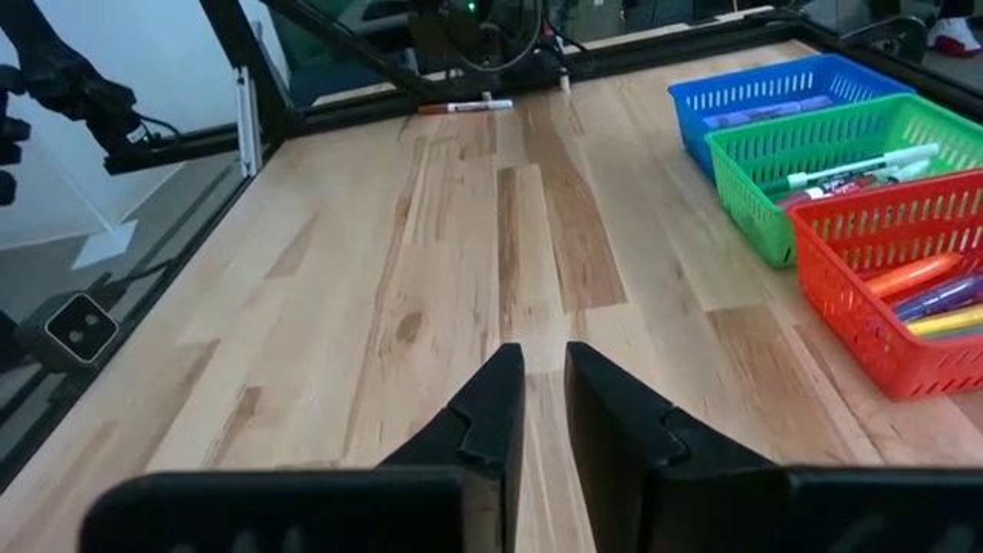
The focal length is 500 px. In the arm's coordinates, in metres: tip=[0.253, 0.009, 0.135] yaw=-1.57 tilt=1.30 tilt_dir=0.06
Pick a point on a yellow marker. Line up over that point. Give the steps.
Yellow marker: at (949, 323)
Where the gripper would land: below the image
Gap right in the image ≈ 0.199 m
Gap up in the image ≈ 0.120 m
Image right, in the arm's axes = (cos(yaw), sin(yaw)) = (cos(-1.57), sin(-1.57)) = (0.001, -1.000)
Image up, in the arm's axes = (-sin(yaw), cos(yaw)) = (1.000, 0.001)
Move = gap right · image right + gap up · image up = 0.199 · (0.001, -1.000) + 0.120 · (1.000, 0.001) = (0.120, -0.199) m
Goal = tip + move = (0.253, 0.009) + (0.120, -0.199) = (0.373, -0.190) m
Length of the move = √(0.120² + (-0.199)²) = 0.232 m
Already lined up (within 0.02 m)? 0.232 ≥ 0.02, so no
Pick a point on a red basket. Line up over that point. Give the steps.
Red basket: at (871, 231)
Where the gripper would land: below the image
Gap right in the image ≈ 0.187 m
Gap up in the image ≈ 0.178 m
Image right, in the arm's axes = (cos(yaw), sin(yaw)) = (cos(-1.57), sin(-1.57)) = (0.001, -1.000)
Image up, in the arm's axes = (-sin(yaw), cos(yaw)) = (1.000, 0.001)
Move = gap right · image right + gap up · image up = 0.187 · (0.001, -1.000) + 0.178 · (1.000, 0.001) = (0.178, -0.187) m
Goal = tip + move = (0.253, 0.009) + (0.178, -0.187) = (0.431, -0.178) m
Length of the move = √(0.178² + (-0.187)²) = 0.258 m
Already lined up (within 0.02 m)? 0.258 ≥ 0.02, so no
